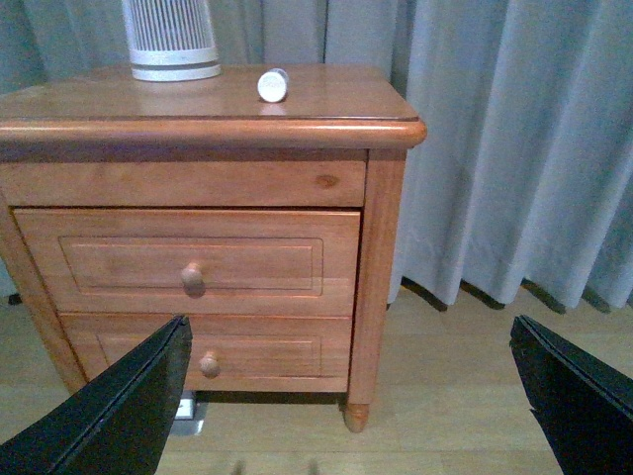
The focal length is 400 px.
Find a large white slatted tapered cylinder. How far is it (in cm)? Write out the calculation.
Position in the image: (170, 32)
Edge pixels: (128, 43), (212, 33)
Size in the image = √((212 - 128)² + (43 - 33)²) = 85 px
Actual size ≈ 11.7 cm
Depth = focal length × actual size / size in the image = 400 × 11.7 / 85 = 55.1 cm
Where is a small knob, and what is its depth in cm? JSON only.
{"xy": [210, 365], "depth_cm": 53.8}
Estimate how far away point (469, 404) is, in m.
0.699
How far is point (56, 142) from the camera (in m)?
0.377
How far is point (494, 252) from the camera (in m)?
0.874
